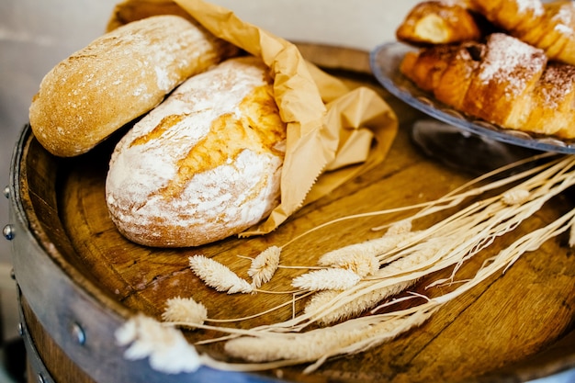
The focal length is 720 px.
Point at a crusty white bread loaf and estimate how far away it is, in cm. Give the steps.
Pixel: (118, 80)
Edges: (33, 131), (204, 30)
Span in the image = sqrt((204 - 33)**2 + (131 - 30)**2) = 199 px
True span ~ 21.0 cm
Distance from the camera = focal length * true span / span in the image = 720 * 21.0 / 199 = 76.0 cm
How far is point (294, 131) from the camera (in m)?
0.791
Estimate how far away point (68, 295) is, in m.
0.610
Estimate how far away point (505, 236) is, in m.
0.834
